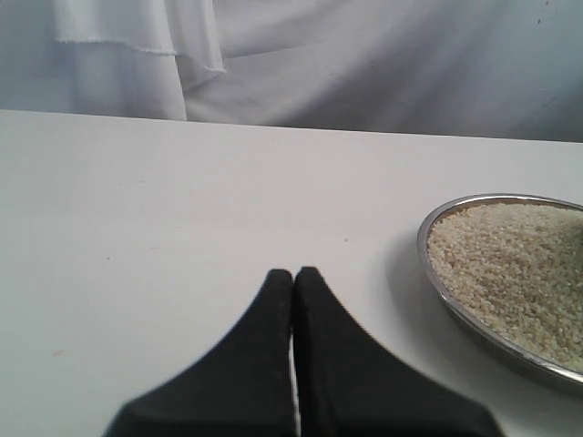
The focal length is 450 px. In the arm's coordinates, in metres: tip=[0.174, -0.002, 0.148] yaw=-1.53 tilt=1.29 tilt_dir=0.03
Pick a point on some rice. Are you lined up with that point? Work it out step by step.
Rice: at (508, 259)
Going straight down, the gripper lands: below the image
Gap right in the image ≈ 0.184 m
Gap up in the image ≈ 0.190 m
Image right, in the arm's axes = (cos(yaw), sin(yaw)) = (cos(-1.53), sin(-1.53)) = (0.041, -0.999)
Image up, in the arm's axes = (-sin(yaw), cos(yaw)) = (0.999, 0.041)
Move = gap right × image right + gap up × image up = 0.184 × (0.041, -0.999) + 0.190 × (0.999, 0.041) = (0.197, -0.176) m
Goal = tip + move = (0.174, -0.002) + (0.197, -0.176) = (0.371, -0.178) m
Length of the move = √(0.197² + (-0.176)²) = 0.264 m
Lined up (within 0.02 m)? 0.264 ≥ 0.02, so no
